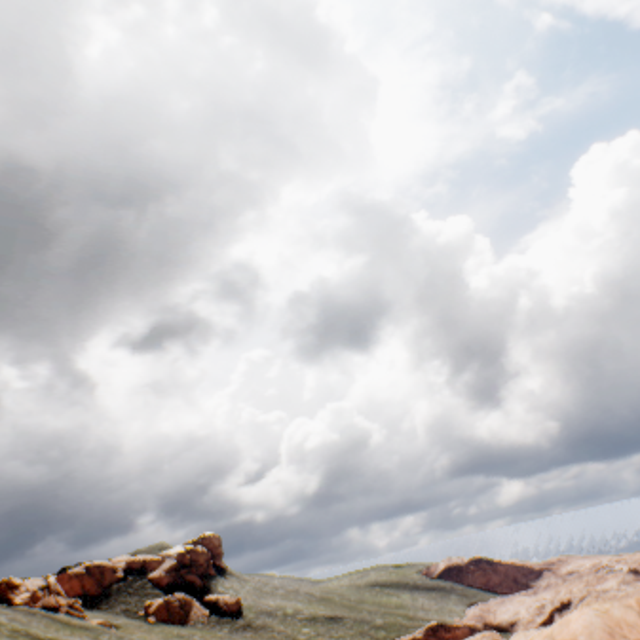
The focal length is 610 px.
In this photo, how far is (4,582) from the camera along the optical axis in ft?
272

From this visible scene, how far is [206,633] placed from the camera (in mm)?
87219

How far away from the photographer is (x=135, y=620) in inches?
3482

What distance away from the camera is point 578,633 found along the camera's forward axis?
16562 mm

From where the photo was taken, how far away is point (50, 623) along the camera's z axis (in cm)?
7227
